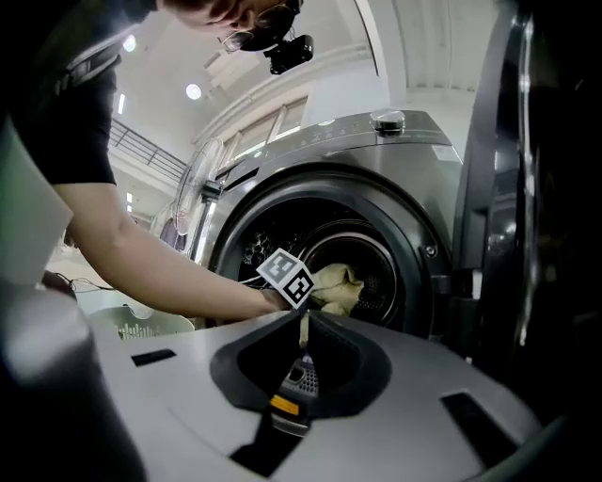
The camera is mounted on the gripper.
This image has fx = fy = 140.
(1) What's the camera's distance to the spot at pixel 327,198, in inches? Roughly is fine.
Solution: Roughly 9 in
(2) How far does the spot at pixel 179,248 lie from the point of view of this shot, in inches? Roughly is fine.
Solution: Roughly 100 in
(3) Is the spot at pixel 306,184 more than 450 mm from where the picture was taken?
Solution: No
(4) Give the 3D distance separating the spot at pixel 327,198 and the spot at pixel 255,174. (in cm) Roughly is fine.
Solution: Roughly 20 cm
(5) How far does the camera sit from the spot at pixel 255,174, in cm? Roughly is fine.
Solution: Roughly 32 cm
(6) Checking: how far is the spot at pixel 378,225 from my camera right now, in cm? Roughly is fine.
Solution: Roughly 18 cm
